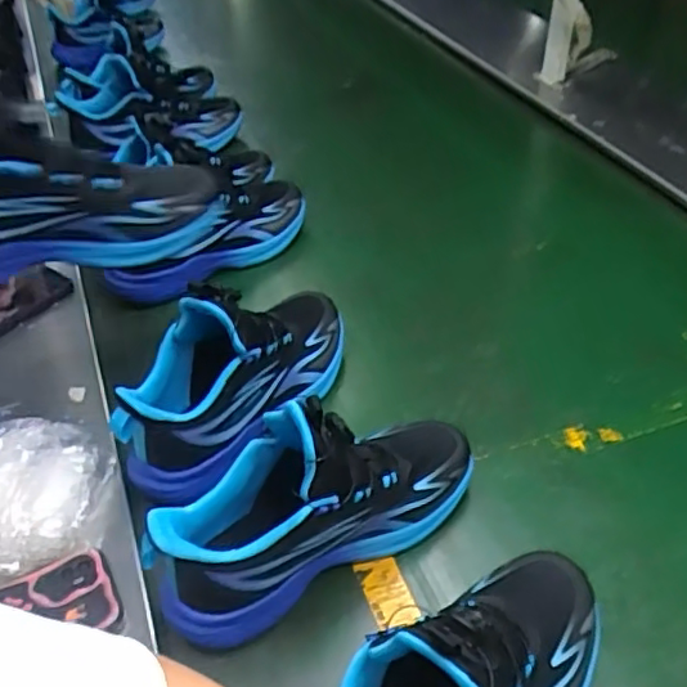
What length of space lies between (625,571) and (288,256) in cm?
55.6

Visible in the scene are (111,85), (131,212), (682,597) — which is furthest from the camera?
(111,85)

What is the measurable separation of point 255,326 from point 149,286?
0.809 ft

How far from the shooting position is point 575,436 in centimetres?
69.3

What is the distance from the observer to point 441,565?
2.002ft

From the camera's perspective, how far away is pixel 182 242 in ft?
2.184

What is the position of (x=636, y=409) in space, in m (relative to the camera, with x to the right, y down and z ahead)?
(0.292, 0.066, 0.717)

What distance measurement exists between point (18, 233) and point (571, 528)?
0.529 m

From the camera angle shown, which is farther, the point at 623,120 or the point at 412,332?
the point at 623,120

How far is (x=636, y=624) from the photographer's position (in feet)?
1.799

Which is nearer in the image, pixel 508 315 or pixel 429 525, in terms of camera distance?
pixel 429 525

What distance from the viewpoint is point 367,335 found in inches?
31.72

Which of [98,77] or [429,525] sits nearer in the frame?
[429,525]

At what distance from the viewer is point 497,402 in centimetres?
73.4

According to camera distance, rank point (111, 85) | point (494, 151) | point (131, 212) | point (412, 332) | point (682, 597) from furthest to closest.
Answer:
point (494, 151)
point (111, 85)
point (412, 332)
point (131, 212)
point (682, 597)

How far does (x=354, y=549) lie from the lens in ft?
1.895

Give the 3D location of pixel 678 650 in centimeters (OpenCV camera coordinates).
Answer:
(25.0, 22.9, 53.6)

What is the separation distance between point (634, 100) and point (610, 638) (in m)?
0.966

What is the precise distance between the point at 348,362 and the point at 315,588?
27.9 centimetres

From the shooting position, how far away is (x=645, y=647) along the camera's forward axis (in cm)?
53.5

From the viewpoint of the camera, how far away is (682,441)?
2.275 ft

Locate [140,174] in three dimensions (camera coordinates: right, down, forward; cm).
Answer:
(-18.3, -15.3, 65.1)

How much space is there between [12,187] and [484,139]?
3.427ft
